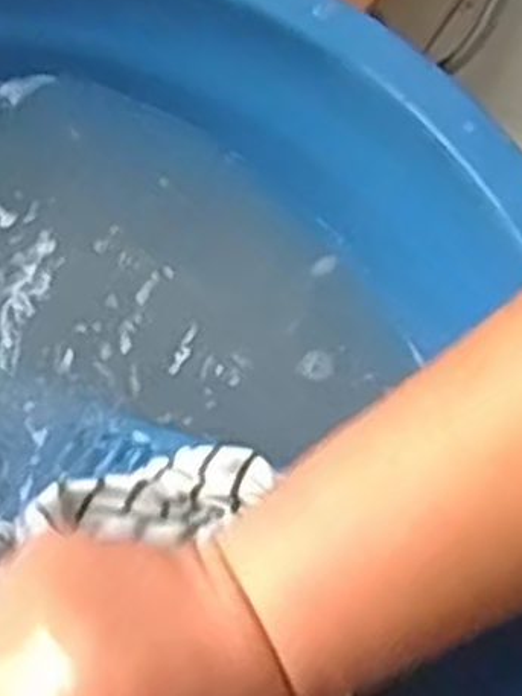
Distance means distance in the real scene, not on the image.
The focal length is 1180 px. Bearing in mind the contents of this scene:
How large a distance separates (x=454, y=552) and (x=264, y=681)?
0.059 m

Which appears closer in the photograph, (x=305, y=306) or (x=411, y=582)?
(x=411, y=582)

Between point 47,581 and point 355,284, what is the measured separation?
0.722 ft

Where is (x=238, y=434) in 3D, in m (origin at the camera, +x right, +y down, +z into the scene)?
(-0.009, 0.034, 0.473)

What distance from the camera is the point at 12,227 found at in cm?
49.9

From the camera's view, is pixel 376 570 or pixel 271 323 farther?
pixel 271 323

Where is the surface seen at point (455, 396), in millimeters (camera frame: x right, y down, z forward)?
(51, 12, 314)

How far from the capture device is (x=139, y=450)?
0.467m

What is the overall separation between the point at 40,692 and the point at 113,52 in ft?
0.973

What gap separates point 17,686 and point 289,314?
0.755 feet

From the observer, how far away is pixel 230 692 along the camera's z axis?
305 mm

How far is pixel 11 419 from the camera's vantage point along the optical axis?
0.474 m

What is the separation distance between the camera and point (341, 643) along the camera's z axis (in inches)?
12.51

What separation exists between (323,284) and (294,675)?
0.686 feet

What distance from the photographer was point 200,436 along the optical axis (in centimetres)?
47.2

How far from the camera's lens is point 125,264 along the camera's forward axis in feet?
1.621

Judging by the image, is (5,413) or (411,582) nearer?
(411,582)

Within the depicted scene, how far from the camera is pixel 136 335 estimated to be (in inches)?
19.21

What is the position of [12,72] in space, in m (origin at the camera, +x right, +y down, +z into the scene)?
(-0.110, -0.122, 0.512)

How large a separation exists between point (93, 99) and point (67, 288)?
8.7 cm

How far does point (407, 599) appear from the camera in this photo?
0.315 meters
